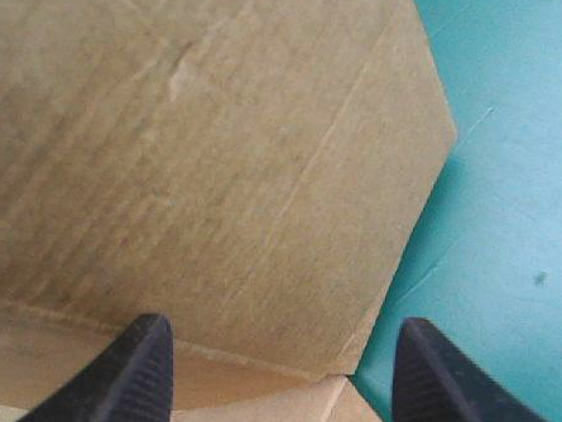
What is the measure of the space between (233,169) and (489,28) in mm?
163

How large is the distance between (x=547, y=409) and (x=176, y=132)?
0.172 metres

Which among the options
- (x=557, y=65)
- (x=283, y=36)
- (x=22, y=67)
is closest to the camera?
(x=22, y=67)

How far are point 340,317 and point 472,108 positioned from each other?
10.0 centimetres

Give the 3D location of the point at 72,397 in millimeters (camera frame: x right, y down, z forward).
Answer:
(-29, 26, 87)

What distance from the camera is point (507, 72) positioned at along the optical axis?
24.3 centimetres

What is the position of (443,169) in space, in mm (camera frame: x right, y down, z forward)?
(64, -16, 245)

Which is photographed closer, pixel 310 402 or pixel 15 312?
pixel 15 312

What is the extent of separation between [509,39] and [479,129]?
37mm

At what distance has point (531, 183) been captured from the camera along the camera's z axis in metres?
0.232

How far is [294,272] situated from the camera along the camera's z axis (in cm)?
17.1

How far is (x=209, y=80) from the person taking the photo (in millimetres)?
114

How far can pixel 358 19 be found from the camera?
14.0cm

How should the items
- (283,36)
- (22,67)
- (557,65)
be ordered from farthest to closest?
1. (557,65)
2. (283,36)
3. (22,67)

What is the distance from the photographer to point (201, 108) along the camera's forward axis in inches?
4.55

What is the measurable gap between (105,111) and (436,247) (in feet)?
0.551

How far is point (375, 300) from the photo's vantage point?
234 mm

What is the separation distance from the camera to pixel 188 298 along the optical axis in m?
0.139

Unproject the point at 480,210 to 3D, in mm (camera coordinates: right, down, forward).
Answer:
(75, 0, 237)

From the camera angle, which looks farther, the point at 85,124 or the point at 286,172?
the point at 286,172

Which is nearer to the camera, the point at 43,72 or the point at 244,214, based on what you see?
the point at 43,72

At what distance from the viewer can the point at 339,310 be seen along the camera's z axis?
209 millimetres
